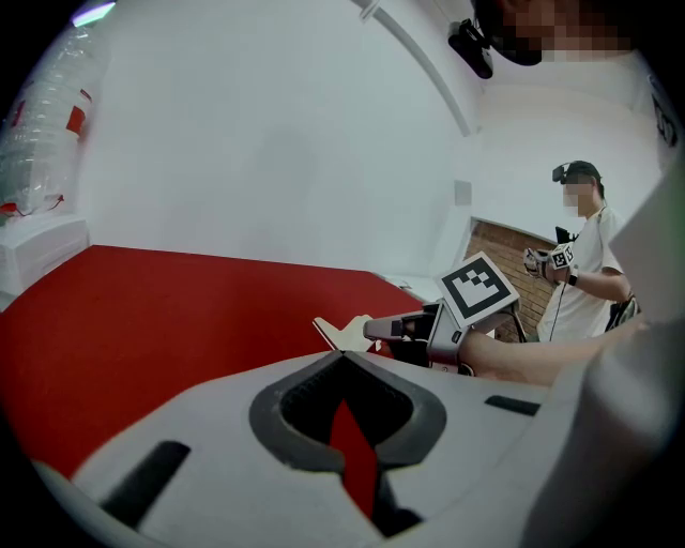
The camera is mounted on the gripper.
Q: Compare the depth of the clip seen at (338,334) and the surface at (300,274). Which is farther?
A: The surface at (300,274)
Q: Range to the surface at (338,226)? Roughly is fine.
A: About 66 centimeters
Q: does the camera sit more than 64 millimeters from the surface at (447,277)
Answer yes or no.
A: Yes
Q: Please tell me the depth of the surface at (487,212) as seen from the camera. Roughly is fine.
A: About 109 centimeters
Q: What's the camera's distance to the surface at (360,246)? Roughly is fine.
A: About 77 centimeters
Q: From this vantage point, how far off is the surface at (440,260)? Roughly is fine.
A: About 138 centimeters
